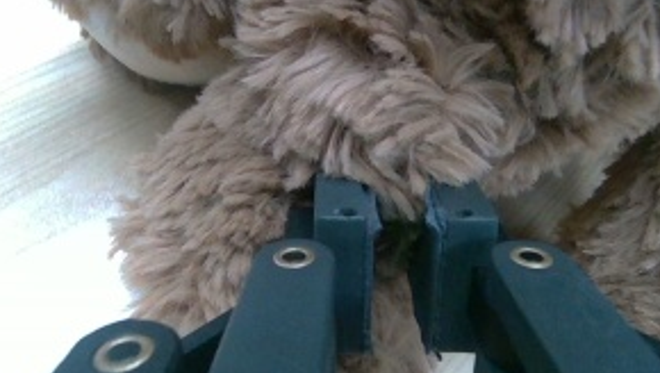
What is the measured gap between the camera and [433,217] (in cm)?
8.3

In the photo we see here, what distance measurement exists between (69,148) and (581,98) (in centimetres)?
14.0

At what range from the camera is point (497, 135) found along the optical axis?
9.2 cm

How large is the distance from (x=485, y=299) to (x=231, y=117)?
6.0 centimetres

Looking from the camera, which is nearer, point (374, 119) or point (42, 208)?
point (374, 119)

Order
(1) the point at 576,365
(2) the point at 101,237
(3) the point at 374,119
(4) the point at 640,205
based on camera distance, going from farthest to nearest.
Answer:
(2) the point at 101,237 → (4) the point at 640,205 → (3) the point at 374,119 → (1) the point at 576,365

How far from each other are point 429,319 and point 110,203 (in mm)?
103

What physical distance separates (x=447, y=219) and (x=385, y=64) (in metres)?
0.031

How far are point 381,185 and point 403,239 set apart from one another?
0.045 feet

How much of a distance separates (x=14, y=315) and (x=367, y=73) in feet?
0.356

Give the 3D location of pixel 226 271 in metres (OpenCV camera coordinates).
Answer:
(-0.019, 0.016, 0.091)

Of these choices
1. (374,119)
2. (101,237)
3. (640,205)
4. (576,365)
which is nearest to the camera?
(576,365)

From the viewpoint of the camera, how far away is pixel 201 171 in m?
0.098

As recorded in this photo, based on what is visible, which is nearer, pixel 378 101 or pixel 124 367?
pixel 124 367

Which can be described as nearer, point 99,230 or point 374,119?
point 374,119

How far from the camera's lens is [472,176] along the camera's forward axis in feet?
0.294

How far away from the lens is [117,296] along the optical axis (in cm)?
13.4

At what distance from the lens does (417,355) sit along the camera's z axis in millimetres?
98

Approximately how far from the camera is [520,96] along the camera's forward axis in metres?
0.092

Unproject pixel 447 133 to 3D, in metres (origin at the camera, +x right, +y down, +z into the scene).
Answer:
(0.021, -0.010, 0.088)

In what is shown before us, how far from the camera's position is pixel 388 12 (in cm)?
8.9

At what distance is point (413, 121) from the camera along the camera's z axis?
0.290 feet

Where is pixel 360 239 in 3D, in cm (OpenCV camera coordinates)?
(0.5, 0.9, 8.1)
